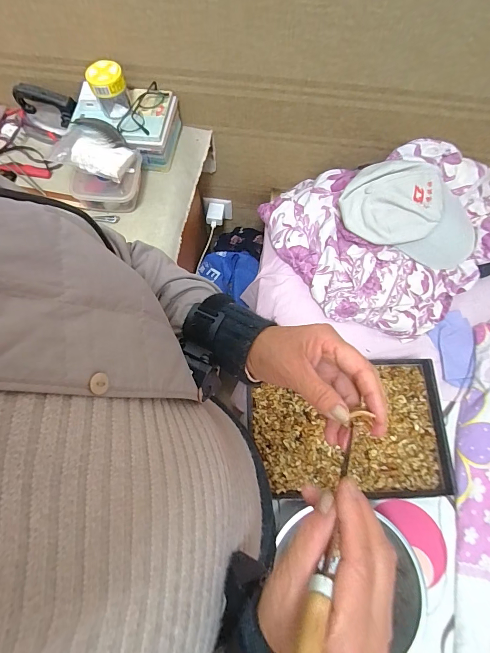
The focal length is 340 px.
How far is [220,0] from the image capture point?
534mm

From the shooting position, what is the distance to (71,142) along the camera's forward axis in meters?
0.625

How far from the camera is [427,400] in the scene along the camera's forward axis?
66.7cm

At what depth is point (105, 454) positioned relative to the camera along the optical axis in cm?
18.7

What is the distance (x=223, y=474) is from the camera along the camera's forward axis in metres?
0.271

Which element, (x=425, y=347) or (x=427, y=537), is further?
(x=425, y=347)

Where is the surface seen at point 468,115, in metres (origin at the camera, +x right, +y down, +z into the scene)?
(0.432, -0.407, 0.653)

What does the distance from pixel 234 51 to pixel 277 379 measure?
2.035ft

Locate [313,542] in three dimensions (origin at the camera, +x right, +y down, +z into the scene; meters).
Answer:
(0.042, 0.133, 0.208)

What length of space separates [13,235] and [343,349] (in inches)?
9.27

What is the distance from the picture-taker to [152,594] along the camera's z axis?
0.185 m

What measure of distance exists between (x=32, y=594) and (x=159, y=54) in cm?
78.2

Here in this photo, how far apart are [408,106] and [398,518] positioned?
0.780 meters

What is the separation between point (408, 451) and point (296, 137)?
2.287 feet

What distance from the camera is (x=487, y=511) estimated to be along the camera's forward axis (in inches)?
23.77

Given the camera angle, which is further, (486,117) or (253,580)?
(486,117)

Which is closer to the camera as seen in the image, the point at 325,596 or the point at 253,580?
the point at 325,596

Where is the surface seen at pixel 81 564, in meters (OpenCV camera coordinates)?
(-0.078, 0.114, 0.161)

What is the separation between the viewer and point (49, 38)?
2.056 feet

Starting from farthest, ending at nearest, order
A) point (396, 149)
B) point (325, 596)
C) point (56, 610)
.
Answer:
point (396, 149), point (325, 596), point (56, 610)

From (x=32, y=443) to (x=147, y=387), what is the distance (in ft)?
0.239

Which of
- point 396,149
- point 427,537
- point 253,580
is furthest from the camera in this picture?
point 396,149

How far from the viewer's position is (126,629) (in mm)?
170
